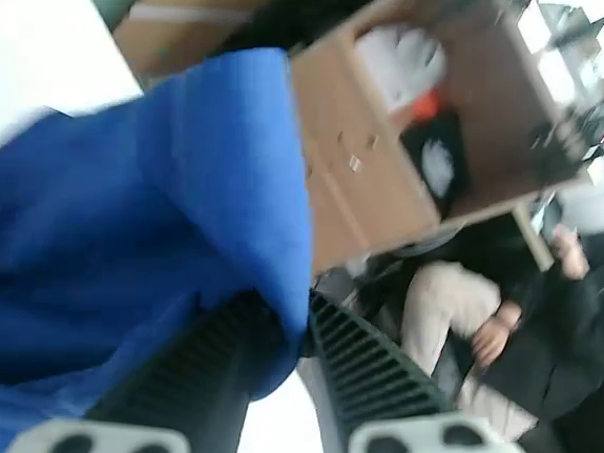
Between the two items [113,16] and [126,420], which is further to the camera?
[113,16]

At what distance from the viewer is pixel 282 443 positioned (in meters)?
0.417

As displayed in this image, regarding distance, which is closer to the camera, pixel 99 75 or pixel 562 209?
pixel 99 75

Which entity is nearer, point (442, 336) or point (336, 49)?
point (336, 49)

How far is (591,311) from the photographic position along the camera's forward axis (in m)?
1.382

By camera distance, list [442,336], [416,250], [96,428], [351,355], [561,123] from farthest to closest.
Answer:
[416,250], [442,336], [561,123], [351,355], [96,428]

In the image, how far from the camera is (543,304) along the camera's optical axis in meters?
1.449

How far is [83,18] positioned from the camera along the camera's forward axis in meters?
0.421

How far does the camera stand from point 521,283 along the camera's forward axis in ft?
4.824

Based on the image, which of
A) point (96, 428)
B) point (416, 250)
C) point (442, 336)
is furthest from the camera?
point (416, 250)

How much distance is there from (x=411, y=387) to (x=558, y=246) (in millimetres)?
1517

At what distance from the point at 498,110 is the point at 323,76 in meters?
0.428

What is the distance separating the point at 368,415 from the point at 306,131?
3.806ft

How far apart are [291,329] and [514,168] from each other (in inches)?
45.05

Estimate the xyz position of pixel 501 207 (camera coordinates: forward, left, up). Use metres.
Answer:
(1.073, -0.456, 0.043)

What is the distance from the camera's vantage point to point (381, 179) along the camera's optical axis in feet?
3.810

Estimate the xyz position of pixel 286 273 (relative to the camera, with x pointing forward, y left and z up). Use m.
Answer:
(0.115, 0.004, -0.012)

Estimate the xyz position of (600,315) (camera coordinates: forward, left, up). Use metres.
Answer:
(1.421, -0.905, -0.271)

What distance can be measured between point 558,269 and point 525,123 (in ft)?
1.890

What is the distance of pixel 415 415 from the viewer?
0.084 m

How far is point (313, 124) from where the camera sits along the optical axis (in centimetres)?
119.5

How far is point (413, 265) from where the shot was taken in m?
1.748

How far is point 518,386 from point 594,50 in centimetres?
121.1
